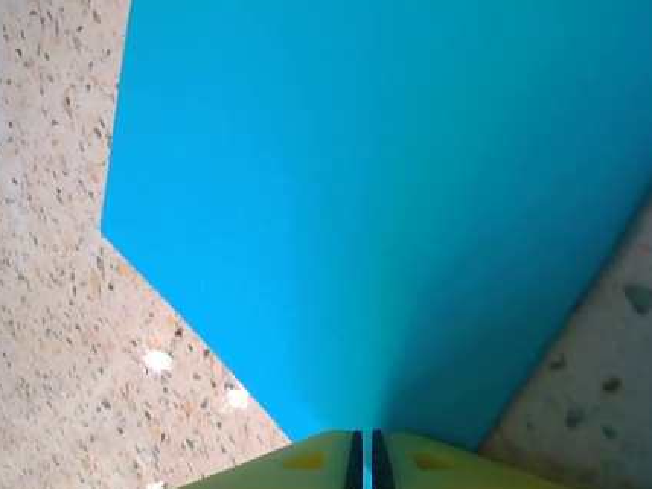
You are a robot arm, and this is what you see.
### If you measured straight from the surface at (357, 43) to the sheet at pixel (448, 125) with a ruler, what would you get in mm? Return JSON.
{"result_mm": 18}

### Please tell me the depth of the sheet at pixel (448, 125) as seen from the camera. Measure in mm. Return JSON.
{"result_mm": 75}

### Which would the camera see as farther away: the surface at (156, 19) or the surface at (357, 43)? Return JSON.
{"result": "surface at (156, 19)"}

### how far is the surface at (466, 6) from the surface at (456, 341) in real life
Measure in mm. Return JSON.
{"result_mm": 44}

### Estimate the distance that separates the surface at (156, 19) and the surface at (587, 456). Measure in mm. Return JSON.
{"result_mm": 99}

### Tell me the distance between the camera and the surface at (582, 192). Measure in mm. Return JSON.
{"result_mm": 66}

